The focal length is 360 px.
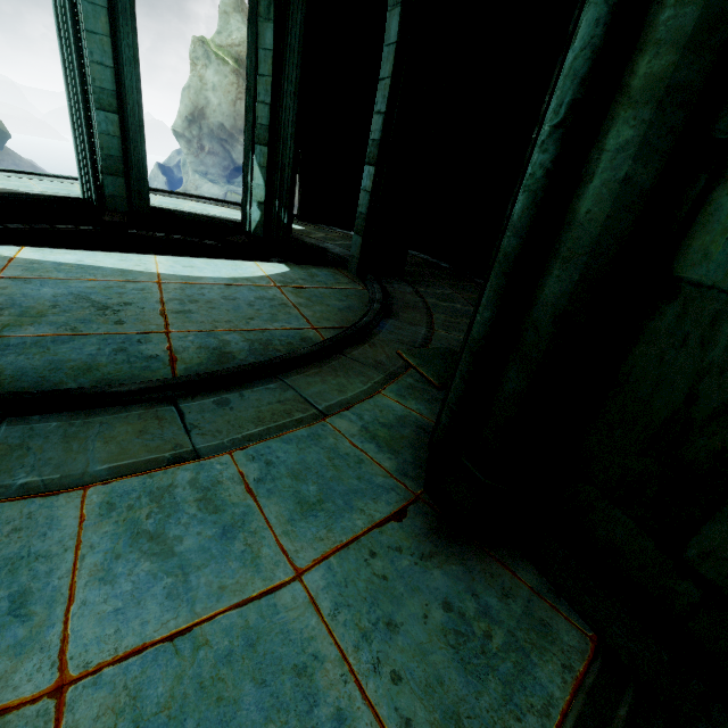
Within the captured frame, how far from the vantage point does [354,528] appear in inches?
79.4

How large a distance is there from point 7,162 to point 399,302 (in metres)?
75.6

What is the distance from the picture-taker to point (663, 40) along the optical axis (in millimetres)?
1257

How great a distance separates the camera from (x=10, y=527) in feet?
5.50

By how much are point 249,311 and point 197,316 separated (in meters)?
0.65

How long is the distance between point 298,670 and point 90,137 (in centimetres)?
1042

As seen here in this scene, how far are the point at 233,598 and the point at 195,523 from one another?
0.45 m

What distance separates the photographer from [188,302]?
4.52 m

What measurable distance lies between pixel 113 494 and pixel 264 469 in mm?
786

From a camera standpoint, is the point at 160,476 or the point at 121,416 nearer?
the point at 160,476

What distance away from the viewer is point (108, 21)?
22.7 ft

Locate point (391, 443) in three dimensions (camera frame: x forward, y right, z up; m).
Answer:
(2.73, 0.21, -0.59)

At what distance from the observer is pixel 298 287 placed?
5895mm

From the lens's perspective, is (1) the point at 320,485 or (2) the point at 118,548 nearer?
(2) the point at 118,548

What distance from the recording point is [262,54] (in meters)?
7.34

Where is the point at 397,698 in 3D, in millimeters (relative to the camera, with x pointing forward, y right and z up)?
(1388, 128, -1277)

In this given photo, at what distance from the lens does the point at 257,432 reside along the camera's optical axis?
2.55 metres

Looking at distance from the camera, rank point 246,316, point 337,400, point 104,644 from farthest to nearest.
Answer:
point 246,316 → point 337,400 → point 104,644

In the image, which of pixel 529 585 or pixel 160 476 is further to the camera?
pixel 160 476

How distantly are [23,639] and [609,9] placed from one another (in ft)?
10.5

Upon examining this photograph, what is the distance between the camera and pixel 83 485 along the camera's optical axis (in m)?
1.94

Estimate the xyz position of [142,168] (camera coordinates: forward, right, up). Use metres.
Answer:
(8.41, -5.11, 4.51)

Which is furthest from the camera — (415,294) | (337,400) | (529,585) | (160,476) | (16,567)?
(415,294)
